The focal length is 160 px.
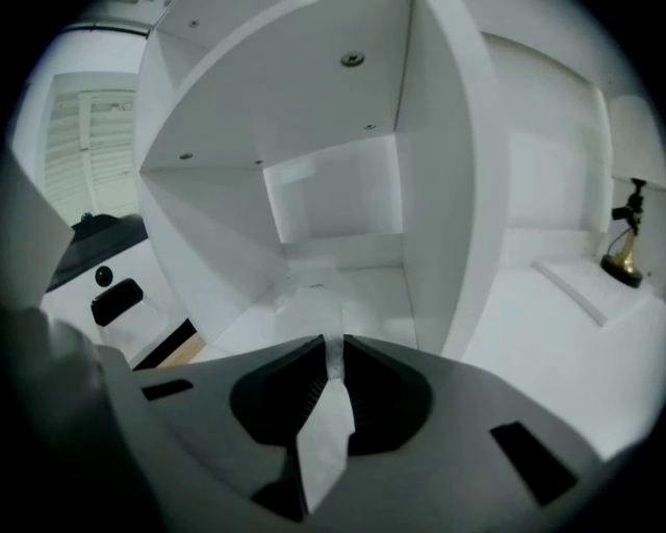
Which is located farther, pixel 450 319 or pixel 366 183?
pixel 366 183

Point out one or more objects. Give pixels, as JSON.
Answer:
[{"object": "brass ornament", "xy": [624, 255]}]

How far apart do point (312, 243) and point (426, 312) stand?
0.862ft

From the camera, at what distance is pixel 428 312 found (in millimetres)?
113

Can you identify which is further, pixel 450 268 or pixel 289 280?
pixel 289 280

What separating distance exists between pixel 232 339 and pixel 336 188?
0.320m

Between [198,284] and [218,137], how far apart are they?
7.04 inches

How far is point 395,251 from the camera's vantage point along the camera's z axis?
0.285m

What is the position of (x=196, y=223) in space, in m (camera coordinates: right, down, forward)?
(-0.185, -0.053, 0.166)

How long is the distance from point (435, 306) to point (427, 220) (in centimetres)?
6.5

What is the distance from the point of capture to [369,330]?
170mm

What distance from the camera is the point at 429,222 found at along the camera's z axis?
10.4 cm

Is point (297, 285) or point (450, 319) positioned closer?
point (450, 319)

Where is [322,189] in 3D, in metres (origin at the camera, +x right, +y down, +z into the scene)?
(-0.028, -0.153, 0.312)

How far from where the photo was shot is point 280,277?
340mm

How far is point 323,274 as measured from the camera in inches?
12.64

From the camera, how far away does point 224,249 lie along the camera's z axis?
211 mm

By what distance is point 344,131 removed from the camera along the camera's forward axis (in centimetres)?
17.8
